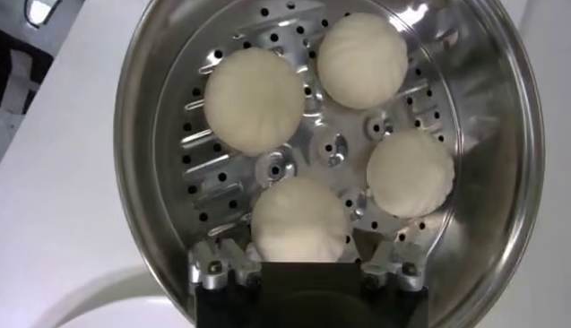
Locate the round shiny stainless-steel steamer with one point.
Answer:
x=500, y=134
